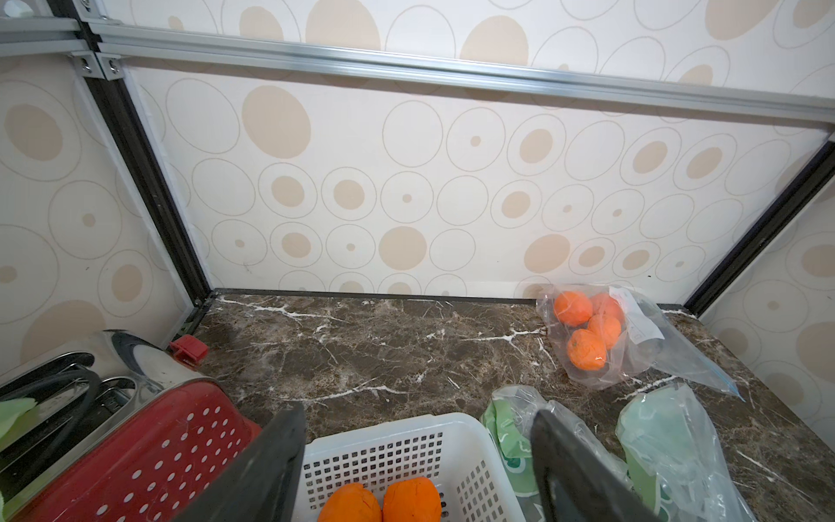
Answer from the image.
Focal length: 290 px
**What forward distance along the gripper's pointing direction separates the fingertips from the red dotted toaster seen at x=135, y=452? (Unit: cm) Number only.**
8.3

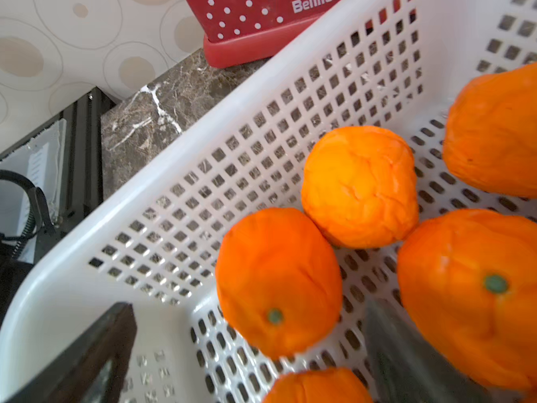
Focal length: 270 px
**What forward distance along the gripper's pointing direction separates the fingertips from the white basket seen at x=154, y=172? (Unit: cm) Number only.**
6.5

